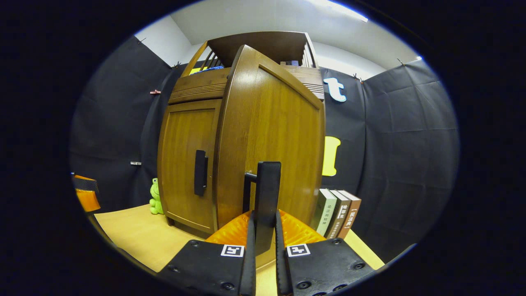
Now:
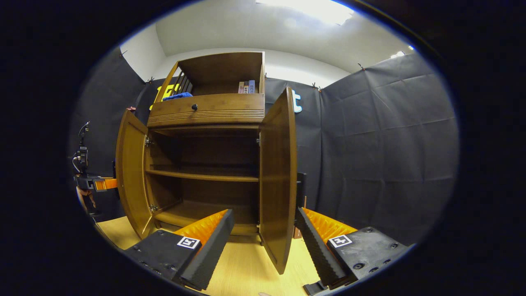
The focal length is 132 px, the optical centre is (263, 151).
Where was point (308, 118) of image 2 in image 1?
[352, 109]
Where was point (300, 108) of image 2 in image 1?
[344, 98]
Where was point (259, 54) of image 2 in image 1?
[302, 34]
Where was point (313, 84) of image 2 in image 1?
[354, 75]
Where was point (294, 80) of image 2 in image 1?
[334, 69]
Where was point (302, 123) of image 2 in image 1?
[346, 114]
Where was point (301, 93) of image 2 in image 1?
[343, 82]
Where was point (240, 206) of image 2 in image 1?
hidden
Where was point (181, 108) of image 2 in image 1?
[213, 80]
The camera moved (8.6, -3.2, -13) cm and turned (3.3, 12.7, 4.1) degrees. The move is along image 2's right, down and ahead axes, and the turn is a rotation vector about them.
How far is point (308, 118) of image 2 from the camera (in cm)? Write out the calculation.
Same point in image 1: (352, 109)
Lens distortion: too large to triangulate
Depth ≈ 119.6 cm
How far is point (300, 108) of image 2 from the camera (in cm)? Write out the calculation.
Same point in image 1: (344, 98)
Lens distortion: too large to triangulate
Depth ≈ 118.7 cm
